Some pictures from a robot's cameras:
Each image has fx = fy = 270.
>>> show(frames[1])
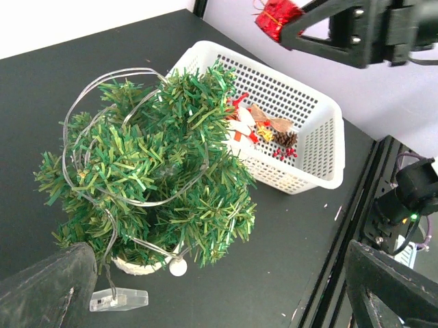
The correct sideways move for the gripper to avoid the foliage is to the right.
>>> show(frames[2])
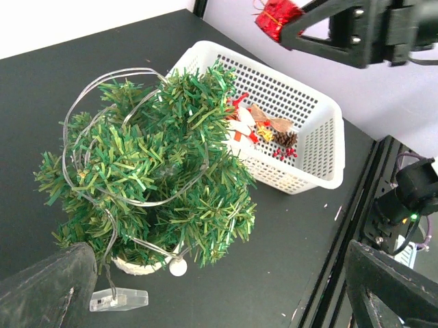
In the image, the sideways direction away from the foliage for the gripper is right.
